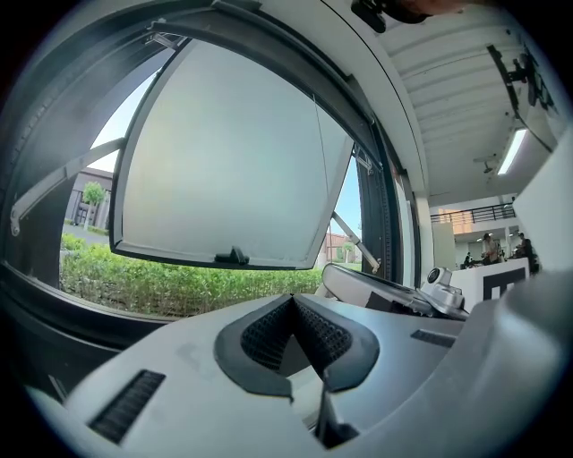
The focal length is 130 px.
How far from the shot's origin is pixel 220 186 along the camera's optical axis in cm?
37.6

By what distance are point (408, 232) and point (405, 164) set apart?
1056mm

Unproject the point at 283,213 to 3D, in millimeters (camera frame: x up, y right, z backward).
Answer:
(56, -25, -519)

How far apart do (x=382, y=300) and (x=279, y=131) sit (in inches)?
20.97

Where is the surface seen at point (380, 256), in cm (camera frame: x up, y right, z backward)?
(-10.0, 31.7, -41.9)

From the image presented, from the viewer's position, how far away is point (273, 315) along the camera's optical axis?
0.271 feet

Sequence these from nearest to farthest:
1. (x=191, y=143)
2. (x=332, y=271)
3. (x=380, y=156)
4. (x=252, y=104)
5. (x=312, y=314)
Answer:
(x=312, y=314), (x=332, y=271), (x=191, y=143), (x=252, y=104), (x=380, y=156)

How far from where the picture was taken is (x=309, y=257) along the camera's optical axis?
0.645m

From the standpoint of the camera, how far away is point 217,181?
1.198 ft

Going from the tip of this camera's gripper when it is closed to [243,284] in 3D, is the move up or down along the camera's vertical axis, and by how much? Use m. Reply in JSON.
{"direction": "down", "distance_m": 0.431}

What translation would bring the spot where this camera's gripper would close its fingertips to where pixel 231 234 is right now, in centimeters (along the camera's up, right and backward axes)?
(3.0, -20.2, -31.9)

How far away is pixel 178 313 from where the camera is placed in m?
0.833

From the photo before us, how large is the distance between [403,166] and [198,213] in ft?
8.516

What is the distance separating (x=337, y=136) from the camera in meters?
0.564

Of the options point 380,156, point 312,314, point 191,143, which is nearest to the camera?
point 312,314

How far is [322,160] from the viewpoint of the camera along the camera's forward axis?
554 millimetres

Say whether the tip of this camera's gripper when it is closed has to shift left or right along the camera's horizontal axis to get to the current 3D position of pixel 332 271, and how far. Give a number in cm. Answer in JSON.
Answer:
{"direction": "right", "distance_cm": 3.4}

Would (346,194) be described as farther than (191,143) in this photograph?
Yes

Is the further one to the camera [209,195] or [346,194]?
[346,194]

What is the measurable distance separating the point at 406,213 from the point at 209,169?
217.8cm

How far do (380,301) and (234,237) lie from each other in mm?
436

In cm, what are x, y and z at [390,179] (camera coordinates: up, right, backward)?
(19.3, 40.0, -44.8)

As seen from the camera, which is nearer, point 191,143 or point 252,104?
point 191,143

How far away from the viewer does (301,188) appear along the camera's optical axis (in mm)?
534

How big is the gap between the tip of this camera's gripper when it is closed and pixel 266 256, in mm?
427

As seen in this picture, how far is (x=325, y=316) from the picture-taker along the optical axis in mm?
72

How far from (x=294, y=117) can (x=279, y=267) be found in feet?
1.985
